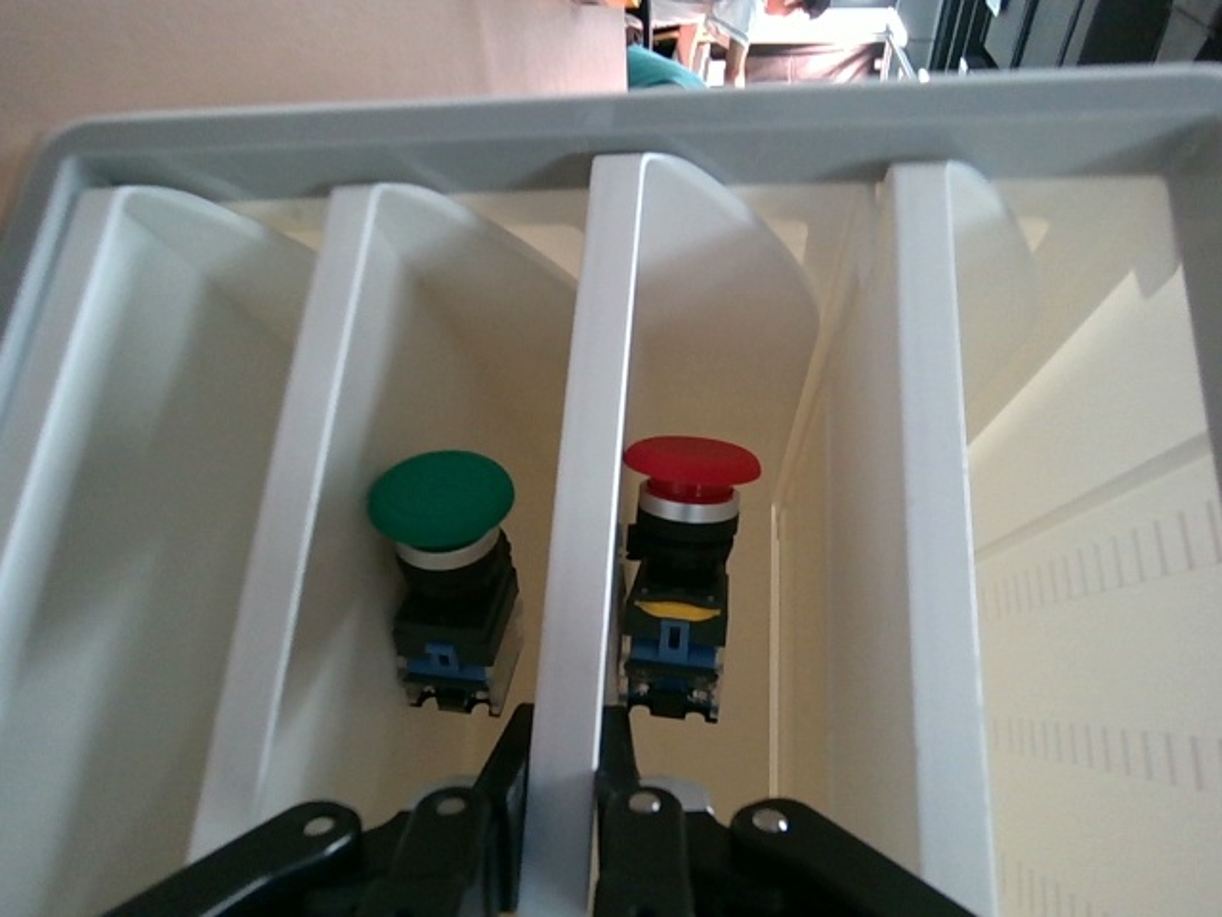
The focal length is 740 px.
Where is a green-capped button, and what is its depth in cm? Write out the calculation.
Position in the image: (440, 501)
Endpoints: (369, 501), (512, 501)
Apparent span = 512 − 369 = 143 px
Physical span ≈ 3.7 cm
Depth = focal length × physical span ÷ apparent span = 740 × 3.7 ÷ 143 = 19.1 cm
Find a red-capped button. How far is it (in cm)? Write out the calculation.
Position in the image: (694, 469)
Endpoints: (636, 469), (760, 469)
Apparent span = 760 − 636 = 124 px
Physical span ≈ 3.4 cm
Depth = focal length × physical span ÷ apparent span = 740 × 3.4 ÷ 124 = 20.3 cm
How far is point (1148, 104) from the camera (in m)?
0.153
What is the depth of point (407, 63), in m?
0.395
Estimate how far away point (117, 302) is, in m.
0.185
